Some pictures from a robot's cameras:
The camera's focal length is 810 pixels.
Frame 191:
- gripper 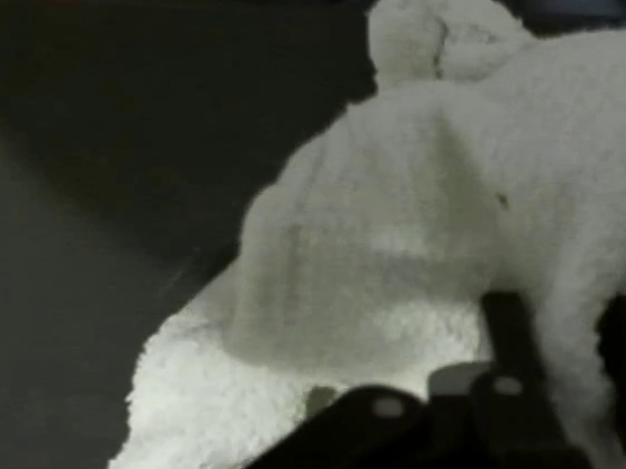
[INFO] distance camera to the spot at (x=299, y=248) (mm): 164
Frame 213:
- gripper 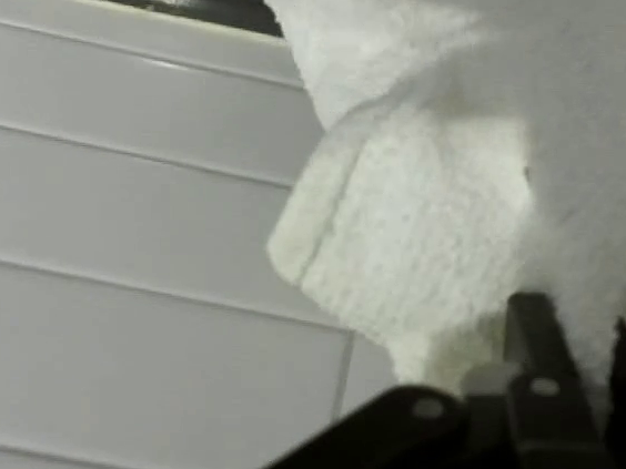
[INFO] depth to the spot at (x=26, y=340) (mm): 300
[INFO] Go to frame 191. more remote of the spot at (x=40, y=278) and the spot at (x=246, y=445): spot at (x=40, y=278)
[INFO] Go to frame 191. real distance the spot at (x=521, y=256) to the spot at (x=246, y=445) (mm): 85
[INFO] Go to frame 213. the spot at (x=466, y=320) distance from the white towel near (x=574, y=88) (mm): 49
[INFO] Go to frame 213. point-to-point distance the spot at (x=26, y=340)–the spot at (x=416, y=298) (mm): 188
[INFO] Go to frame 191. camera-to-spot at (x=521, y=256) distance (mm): 150
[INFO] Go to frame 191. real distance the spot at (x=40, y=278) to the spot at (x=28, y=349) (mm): 27
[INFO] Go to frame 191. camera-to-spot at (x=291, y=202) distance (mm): 163
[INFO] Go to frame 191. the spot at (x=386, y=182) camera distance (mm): 158
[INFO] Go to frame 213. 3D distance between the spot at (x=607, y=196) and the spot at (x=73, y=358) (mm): 211
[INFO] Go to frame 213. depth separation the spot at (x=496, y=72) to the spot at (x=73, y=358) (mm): 139
